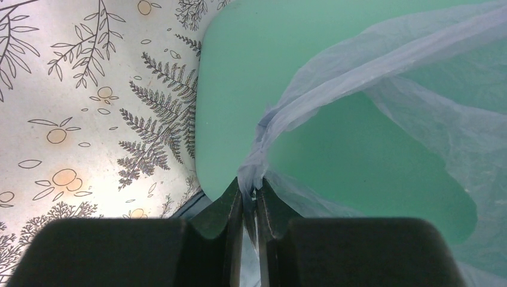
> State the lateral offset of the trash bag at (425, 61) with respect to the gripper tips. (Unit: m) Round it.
Right: 0.09m
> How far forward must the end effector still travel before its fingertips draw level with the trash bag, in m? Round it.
Roughly 0.03m
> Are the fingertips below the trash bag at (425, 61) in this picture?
Yes
